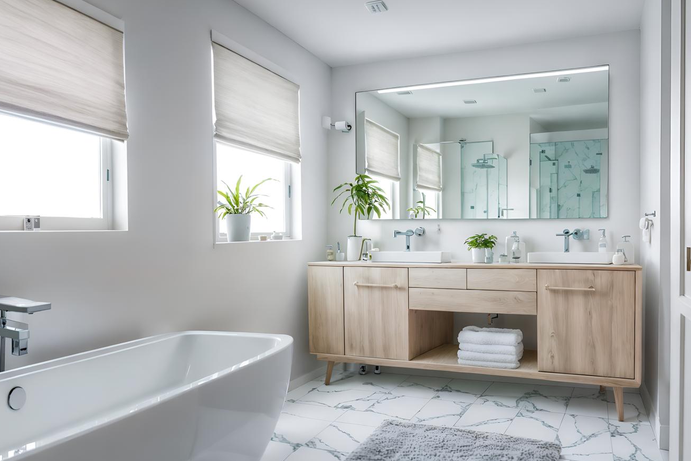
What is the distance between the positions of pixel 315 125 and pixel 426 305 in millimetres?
1604

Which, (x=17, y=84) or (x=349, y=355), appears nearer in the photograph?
(x=17, y=84)

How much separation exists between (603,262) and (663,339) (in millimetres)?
922

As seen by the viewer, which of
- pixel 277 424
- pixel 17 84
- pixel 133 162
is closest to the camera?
pixel 17 84

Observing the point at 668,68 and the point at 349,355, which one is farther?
the point at 349,355

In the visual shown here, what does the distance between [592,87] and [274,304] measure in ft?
8.23

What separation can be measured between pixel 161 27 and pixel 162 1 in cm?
12

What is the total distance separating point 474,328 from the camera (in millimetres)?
3566

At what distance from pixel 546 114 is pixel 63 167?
297cm

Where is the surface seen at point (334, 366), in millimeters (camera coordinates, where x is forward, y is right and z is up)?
(4280, -86, -1037)

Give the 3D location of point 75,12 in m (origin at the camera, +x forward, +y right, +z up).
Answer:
(2.23, -1.09, 0.87)

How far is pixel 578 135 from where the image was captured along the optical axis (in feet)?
12.2

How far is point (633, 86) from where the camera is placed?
12.0 ft

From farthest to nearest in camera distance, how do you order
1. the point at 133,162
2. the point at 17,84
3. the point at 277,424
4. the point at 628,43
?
the point at 628,43, the point at 277,424, the point at 133,162, the point at 17,84

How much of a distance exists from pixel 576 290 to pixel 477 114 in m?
1.45

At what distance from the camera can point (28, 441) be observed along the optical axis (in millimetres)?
1806

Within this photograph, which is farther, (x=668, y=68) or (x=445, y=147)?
(x=445, y=147)

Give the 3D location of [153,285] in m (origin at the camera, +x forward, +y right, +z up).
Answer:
(2.62, -0.90, -0.26)

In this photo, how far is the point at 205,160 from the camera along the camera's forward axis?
9.86 feet

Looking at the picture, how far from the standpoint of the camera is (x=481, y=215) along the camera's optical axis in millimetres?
3967

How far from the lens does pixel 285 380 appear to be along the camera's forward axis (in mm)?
2274

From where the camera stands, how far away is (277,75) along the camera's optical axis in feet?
12.0

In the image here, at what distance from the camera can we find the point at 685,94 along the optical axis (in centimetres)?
177
